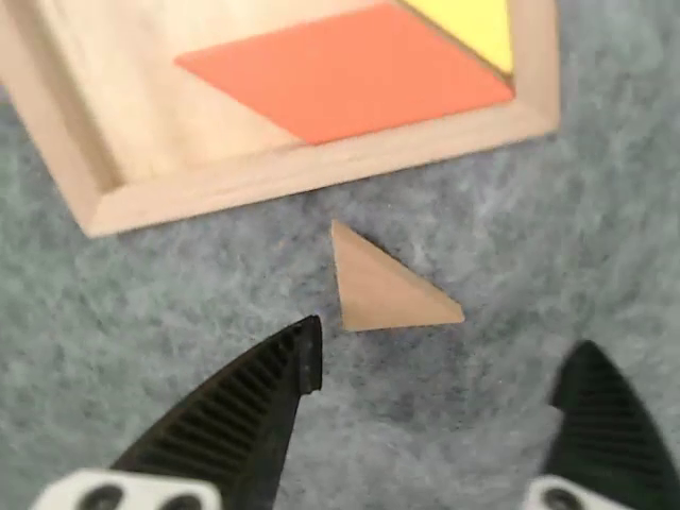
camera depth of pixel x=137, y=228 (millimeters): 134
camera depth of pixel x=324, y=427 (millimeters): 168
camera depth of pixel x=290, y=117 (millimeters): 113
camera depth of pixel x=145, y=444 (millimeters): 82
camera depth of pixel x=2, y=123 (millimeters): 121
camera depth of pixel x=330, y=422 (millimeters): 166
